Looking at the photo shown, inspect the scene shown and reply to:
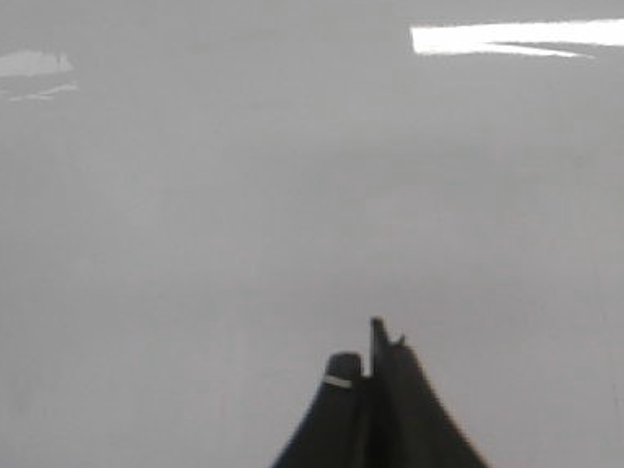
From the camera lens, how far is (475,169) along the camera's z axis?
384mm

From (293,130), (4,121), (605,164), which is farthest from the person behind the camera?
(4,121)

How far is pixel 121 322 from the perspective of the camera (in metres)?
0.437

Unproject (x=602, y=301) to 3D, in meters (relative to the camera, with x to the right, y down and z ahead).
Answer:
(0.140, 0.033, 0.383)

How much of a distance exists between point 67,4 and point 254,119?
0.370 feet

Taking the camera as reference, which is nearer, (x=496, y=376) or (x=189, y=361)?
(x=496, y=376)

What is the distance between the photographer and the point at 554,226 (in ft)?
1.250

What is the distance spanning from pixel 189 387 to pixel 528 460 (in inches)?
7.08

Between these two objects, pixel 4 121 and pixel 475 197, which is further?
pixel 4 121

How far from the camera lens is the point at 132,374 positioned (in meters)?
0.441

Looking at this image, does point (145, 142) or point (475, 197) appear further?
point (145, 142)

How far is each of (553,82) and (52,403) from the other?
31.4 centimetres

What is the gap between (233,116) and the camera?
0.405 meters

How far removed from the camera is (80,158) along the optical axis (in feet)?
1.396

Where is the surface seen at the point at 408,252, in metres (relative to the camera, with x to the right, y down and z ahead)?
(0.048, 0.009, 0.398)

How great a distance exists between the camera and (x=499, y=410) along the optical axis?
40.4 centimetres

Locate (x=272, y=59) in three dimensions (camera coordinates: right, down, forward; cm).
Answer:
(-2.0, -8.7, 39.6)

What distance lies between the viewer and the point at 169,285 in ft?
1.402

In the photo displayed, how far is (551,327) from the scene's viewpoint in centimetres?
39.1

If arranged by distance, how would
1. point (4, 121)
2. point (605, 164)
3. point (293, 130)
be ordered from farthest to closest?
point (4, 121) > point (293, 130) > point (605, 164)

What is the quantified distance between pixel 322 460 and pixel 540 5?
0.326 metres

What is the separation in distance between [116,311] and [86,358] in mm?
32

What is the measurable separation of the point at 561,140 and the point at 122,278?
0.236m
